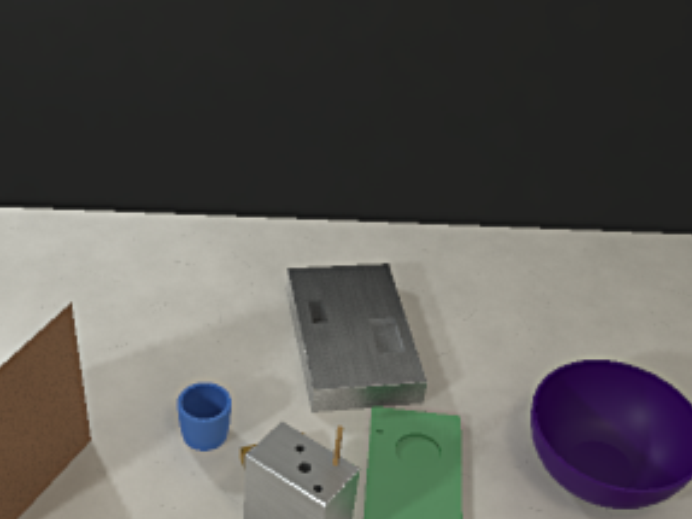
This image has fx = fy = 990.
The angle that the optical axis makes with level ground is 39°.
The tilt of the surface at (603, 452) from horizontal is 1°.
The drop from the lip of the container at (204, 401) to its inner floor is 3.7 centimeters.
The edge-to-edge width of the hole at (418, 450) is 3.8 centimeters.
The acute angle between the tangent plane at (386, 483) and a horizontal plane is 0°.
